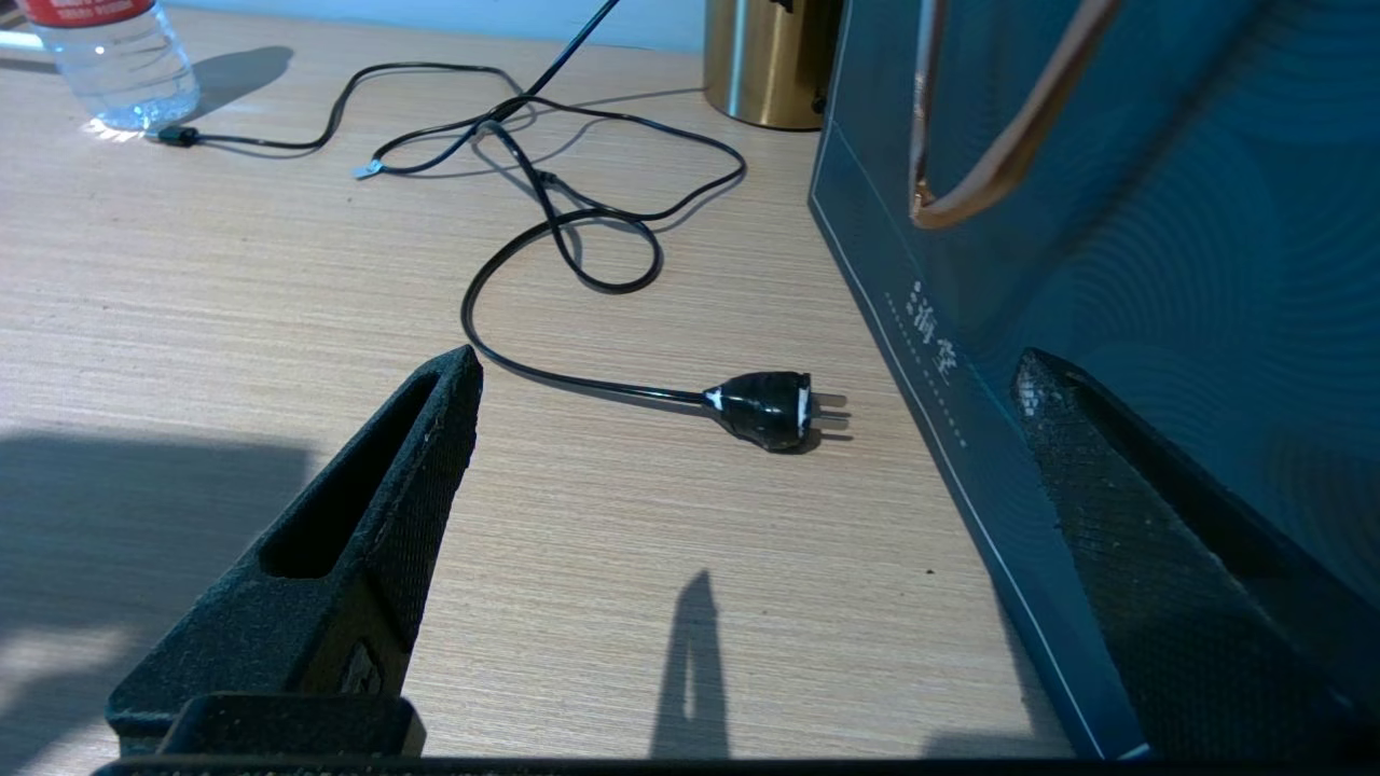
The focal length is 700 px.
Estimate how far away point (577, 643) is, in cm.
23.4
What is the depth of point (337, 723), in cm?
5.7
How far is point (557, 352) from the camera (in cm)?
33.1
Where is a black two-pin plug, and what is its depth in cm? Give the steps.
Location: (763, 405)
Edges: (774, 372), (774, 451)
Span in the image = 451 - 372 = 79 px
Physical span ~ 3.3 cm
Depth = focal length * physical span / span in the image = 700 * 3.3 / 79 = 29.2 cm
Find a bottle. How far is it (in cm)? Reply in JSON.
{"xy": [112, 44], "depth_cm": 41.1}
